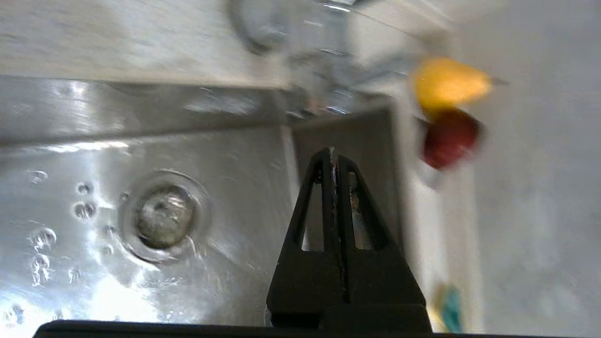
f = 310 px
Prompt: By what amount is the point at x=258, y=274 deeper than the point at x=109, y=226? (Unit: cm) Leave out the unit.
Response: 15.9

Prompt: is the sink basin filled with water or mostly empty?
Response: It's mostly empty, with just some water drops on the bottom.

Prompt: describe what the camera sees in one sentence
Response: A black gripper is over a wet stainless steel sink, with blurry yellow and dark red objects on the ledge to the right.

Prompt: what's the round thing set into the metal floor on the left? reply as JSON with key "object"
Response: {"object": "sink drain"}

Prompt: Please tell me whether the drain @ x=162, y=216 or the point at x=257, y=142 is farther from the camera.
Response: point at x=257, y=142

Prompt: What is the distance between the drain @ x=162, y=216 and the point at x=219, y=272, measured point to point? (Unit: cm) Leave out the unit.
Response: 12.9

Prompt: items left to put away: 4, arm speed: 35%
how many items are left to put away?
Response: 4 items left

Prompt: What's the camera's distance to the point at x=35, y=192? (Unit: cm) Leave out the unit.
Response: 31.3

